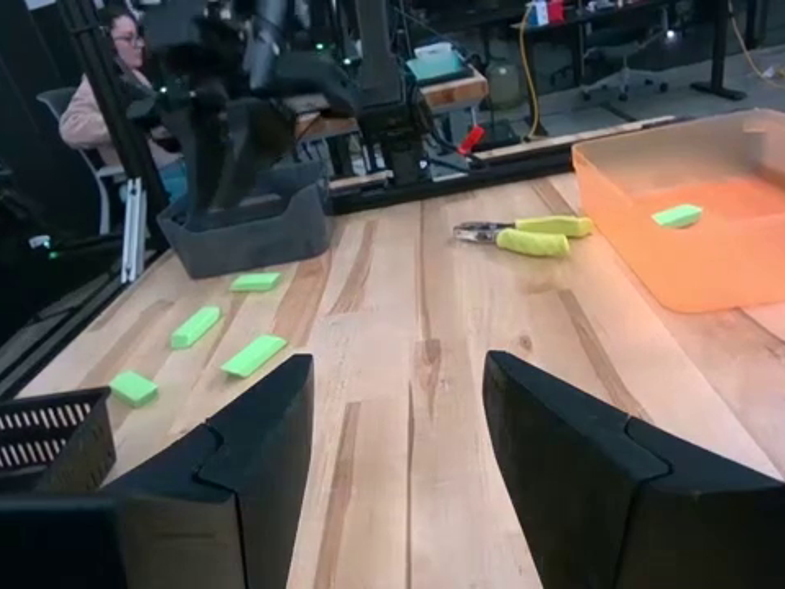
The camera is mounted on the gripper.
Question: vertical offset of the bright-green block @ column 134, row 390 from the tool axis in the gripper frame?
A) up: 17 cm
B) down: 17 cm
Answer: B) down: 17 cm

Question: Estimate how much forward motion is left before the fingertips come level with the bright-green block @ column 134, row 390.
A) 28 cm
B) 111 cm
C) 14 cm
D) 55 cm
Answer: A) 28 cm

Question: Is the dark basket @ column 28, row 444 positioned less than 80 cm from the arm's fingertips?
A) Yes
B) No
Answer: A) Yes

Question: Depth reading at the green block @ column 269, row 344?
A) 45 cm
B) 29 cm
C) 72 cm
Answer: A) 45 cm

